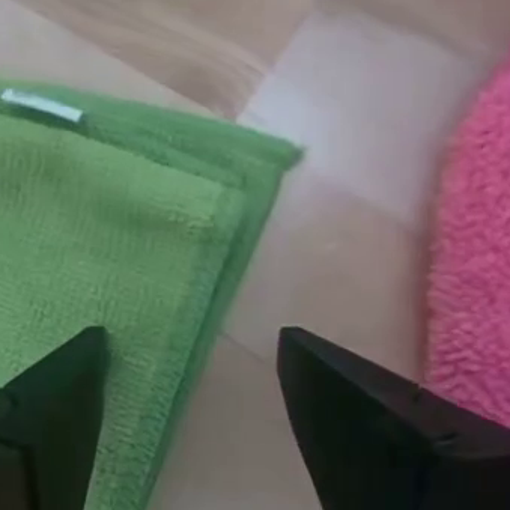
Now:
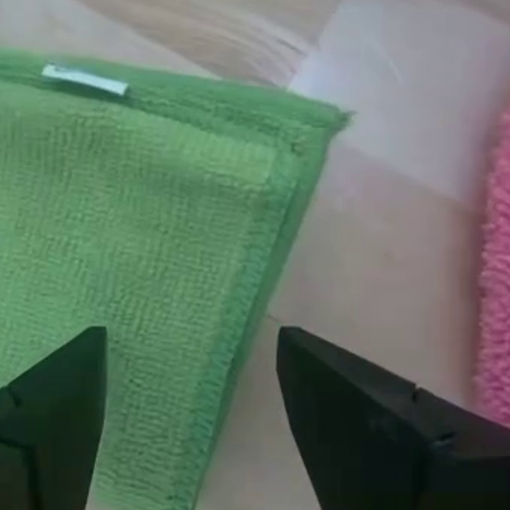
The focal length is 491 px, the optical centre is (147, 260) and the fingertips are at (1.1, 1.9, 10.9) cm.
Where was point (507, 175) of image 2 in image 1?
[452, 197]
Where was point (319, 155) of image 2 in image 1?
[270, 191]
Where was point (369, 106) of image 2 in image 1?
[323, 129]
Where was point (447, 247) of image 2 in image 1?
[396, 268]
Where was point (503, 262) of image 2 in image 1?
[447, 283]
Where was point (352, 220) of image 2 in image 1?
[306, 240]
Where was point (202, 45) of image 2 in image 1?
[165, 64]
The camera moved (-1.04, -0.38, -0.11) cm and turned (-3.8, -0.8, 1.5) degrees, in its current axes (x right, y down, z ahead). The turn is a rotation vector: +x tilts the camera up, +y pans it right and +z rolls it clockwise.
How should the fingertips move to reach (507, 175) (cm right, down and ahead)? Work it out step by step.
In image 1: (452, 197)
Lens distortion: small
With the camera's turn undone = (452, 197) rotated by (3.8, 0.8, -1.5) degrees = (463, 155)
Parallax in x = 463 - 507 = -44 px
Pixels from centre = 463 - 147 = 316 px
Depth = (focal length * move right - pixels from centre * move ahead) / parallax = (491 * (-1.04) - 316 * (-0.11)) / (-44) = (-510.64 - (-34.76)) / (-44) = -475.88 / (-44) = 10.8 cm
Right of the camera = (x - centre x) * depth / focal length = (507 - 147) * 10.8 / 491 = 7.9 cm
Down from the camera = (y - centre y) * depth / focal length = (175 - 260) * 10.8 / 491 = -1.9 cm
Offset = (right, down, depth) - fingertips = (7.9, -1.9, 10.8) - (1.1, 1.9, 10.9) = (6.8, -3.8, -0.1) cm
Is that point where the fingertips would close? no
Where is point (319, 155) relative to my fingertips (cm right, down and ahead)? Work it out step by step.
In image 1: (270, 191)
Lens distortion: small
With the camera's turn undone = (270, 191) rotated by (3.8, 0.8, -1.5) degrees = (277, 154)
Parallax in x = 277 - 319 = -42 px
Pixels from centre = 277 - 147 = 130 px
Depth = (focal length * move right - pixels from centre * move ahead) / parallax = (491 * (-1.04) - 130 * (-0.11)) / (-42) = (-510.64 - (-14.3)) / (-42) = -496.34 / (-42) = 11.8 cm
Right of the camera = (x - centre x) * depth / focal length = (319 - 147) * 11.8 / 491 = 4.1 cm
Down from the camera = (y - centre y) * depth / focal length = (155 - 260) * 11.8 / 491 = -2.5 cm
Offset = (right, down, depth) - fingertips = (4.1, -2.5, 11.8) - (1.1, 1.9, 10.9) = (3.0, -4.4, 0.9) cm
Is that point where the fingertips would close? no
